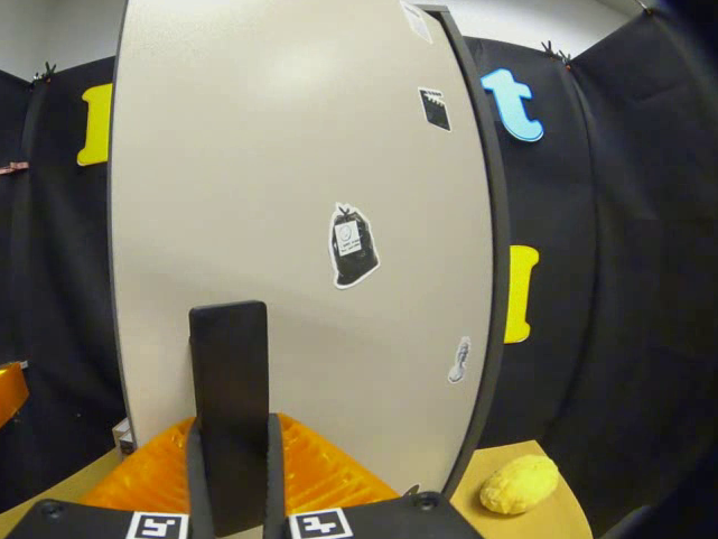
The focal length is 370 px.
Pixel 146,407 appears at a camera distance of 10.4 centimetres.
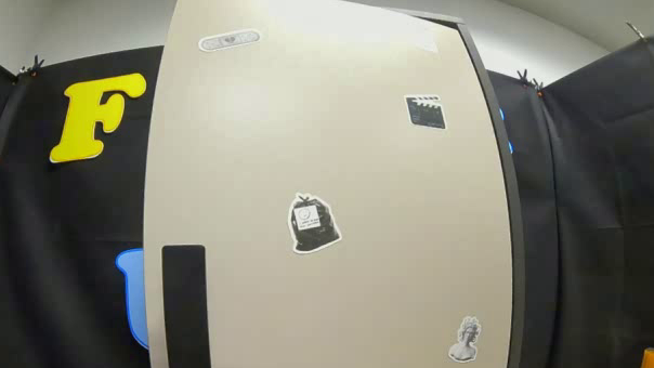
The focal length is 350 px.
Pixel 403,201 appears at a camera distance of 33.4 centimetres.
